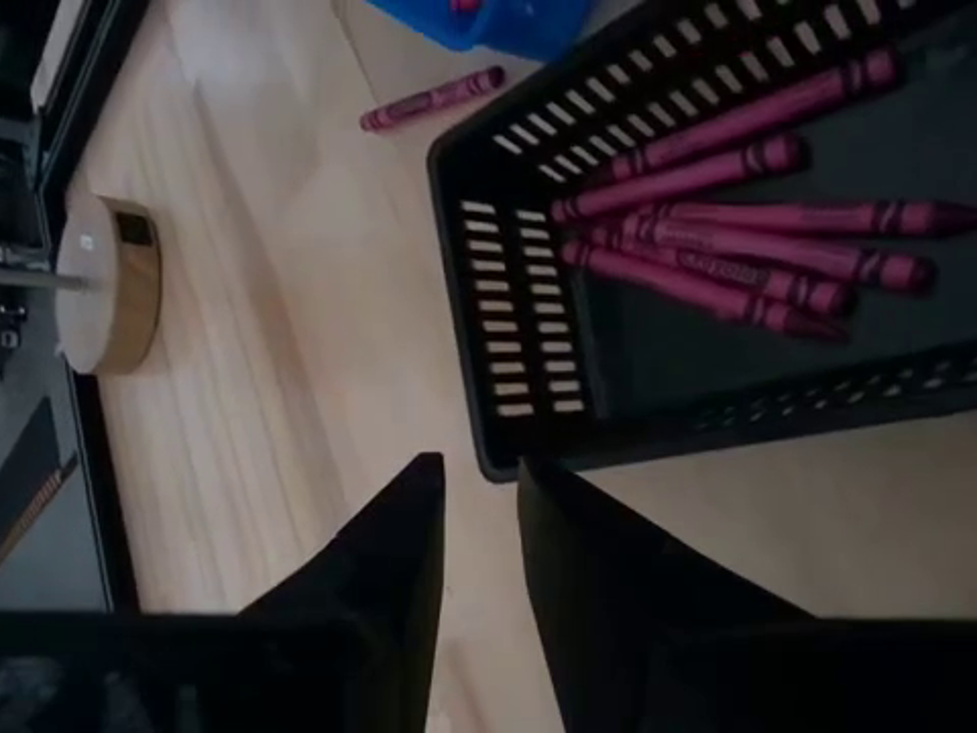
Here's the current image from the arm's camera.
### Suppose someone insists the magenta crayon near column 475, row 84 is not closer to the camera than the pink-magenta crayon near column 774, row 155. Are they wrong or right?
right

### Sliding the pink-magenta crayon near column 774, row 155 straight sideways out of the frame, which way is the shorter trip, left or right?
right

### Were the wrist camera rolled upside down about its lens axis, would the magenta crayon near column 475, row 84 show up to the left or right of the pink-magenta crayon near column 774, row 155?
right

